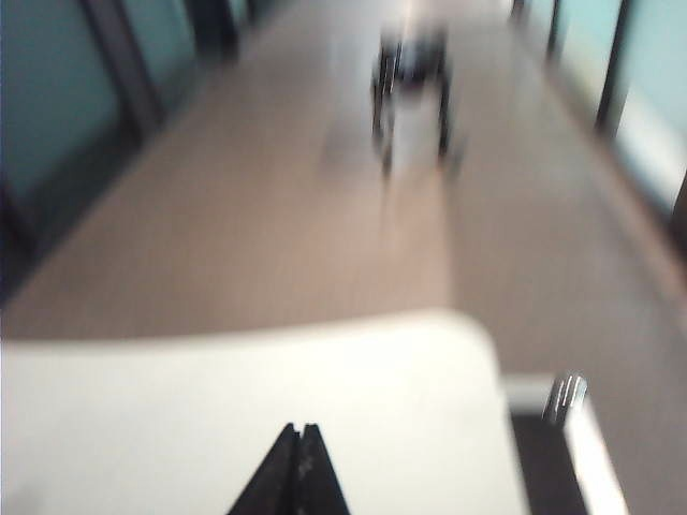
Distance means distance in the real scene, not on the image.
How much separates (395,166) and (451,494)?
1720 millimetres

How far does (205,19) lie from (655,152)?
2566mm

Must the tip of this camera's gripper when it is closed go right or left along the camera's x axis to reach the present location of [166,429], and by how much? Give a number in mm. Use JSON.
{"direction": "left", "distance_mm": 143}

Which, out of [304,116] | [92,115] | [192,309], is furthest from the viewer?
[304,116]

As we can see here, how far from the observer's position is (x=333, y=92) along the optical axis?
8.615 ft

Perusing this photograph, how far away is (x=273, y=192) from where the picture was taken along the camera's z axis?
1946 mm

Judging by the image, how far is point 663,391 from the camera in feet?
3.575

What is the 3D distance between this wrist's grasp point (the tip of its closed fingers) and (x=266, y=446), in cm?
31.3

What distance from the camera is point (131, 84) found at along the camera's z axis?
2.262 metres

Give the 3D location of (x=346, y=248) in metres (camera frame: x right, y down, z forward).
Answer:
(-0.012, -0.025, 1.618)

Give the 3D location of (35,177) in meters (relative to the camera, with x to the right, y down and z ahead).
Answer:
(-1.122, -0.280, 1.753)

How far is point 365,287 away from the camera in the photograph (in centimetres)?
146.2

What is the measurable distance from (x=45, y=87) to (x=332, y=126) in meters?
1.159

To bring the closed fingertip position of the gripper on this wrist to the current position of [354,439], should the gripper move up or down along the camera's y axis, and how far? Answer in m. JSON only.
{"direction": "down", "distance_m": 0.104}

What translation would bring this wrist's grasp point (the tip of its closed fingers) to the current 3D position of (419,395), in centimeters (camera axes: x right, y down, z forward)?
(6.5, 7.6, 30.2)

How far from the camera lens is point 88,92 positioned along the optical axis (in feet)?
6.568

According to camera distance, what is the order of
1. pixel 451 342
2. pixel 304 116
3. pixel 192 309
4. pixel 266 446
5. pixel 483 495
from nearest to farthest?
pixel 483 495, pixel 266 446, pixel 451 342, pixel 192 309, pixel 304 116

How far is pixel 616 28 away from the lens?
1803mm

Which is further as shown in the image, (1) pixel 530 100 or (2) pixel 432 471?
(1) pixel 530 100

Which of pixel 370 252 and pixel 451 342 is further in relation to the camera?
pixel 370 252

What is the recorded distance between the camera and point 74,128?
1929mm

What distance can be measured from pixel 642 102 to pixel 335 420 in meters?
1.750

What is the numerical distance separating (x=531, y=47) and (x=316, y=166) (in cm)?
154.8

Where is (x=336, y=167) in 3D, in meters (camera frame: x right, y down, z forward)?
(-0.055, -0.365, 2.021)

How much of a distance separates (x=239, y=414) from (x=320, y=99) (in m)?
2.368

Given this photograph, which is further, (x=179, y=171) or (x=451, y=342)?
(x=179, y=171)

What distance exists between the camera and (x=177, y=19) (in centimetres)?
267.9
